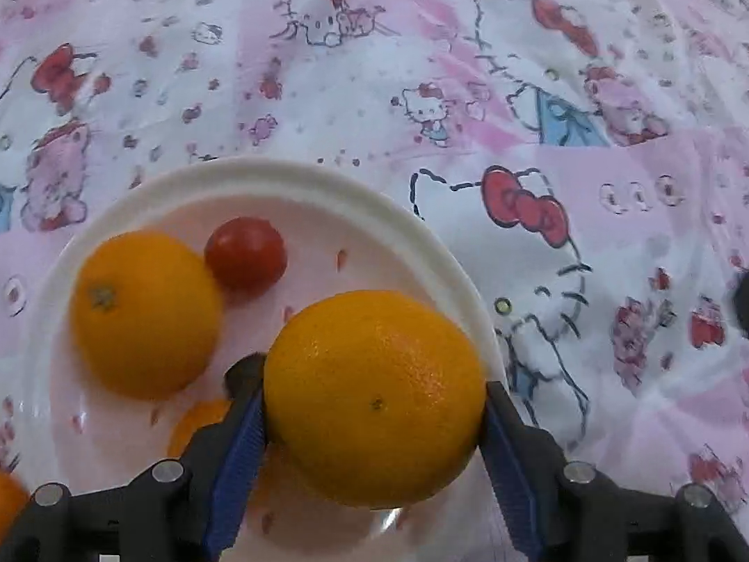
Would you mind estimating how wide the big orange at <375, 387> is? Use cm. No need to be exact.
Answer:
about 6 cm
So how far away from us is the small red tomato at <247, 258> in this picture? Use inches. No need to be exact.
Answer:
about 6 in
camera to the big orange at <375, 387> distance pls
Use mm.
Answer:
about 96 mm
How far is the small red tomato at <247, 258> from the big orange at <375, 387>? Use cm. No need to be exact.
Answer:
about 8 cm
